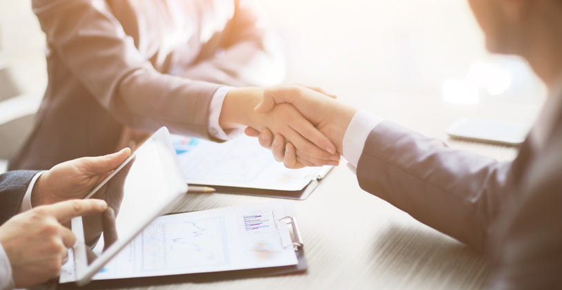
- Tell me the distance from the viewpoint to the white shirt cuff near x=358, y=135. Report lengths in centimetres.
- roughly 99.7 centimetres
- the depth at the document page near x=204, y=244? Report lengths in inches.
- roughly 36.0 inches
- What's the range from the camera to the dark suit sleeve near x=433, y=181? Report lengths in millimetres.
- roughly 906 millimetres
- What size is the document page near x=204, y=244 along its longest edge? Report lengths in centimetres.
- roughly 28.2 centimetres
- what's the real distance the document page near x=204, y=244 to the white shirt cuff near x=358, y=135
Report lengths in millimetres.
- roughly 255 millimetres
